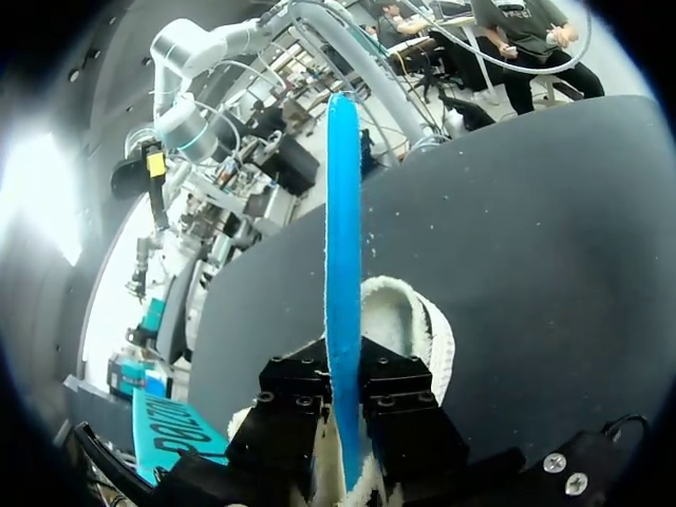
> Distance from camera: which is greater, the point at <459, 382> or the point at <231, 251>?
The point at <231, 251>.
> Identify the one closer to the camera: the point at <230, 287> or the edge-on insole at <342, 244>.
The edge-on insole at <342, 244>.
> Tell me how far into the scene the point at <495, 267> sits, measured from the camera. Use m.
0.135 metres.
